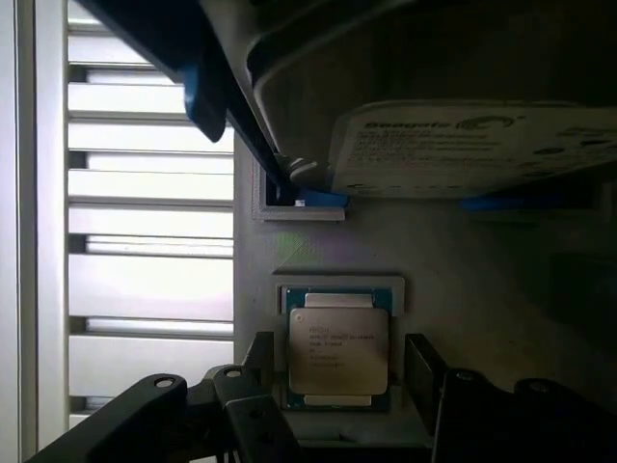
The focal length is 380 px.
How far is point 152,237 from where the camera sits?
18.1cm

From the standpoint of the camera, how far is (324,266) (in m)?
0.171

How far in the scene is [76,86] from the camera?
0.583 ft

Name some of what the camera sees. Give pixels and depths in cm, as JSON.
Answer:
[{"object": "cpu", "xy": [339, 350], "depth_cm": 15.9}, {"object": "hard drive", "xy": [463, 145], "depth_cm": 6.9}, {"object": "grey holder", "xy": [318, 251], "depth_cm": 17.1}]

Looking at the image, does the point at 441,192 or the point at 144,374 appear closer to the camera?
the point at 441,192

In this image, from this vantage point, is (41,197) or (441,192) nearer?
(441,192)

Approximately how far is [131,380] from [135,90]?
0.139m

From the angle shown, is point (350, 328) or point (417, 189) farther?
point (350, 328)

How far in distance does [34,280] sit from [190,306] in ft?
0.260

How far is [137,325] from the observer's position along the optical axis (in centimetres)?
18.4

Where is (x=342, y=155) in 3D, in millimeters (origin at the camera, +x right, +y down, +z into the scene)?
(7, -17, 81)

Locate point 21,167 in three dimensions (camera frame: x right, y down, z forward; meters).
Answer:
(-0.137, -0.033, 0.180)

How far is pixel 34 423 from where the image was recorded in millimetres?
187

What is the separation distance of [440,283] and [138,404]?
0.131 meters

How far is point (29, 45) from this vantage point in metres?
0.180

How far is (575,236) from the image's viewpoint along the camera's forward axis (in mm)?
168

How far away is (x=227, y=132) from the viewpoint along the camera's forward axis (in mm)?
177

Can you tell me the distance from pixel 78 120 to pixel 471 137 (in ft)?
0.602
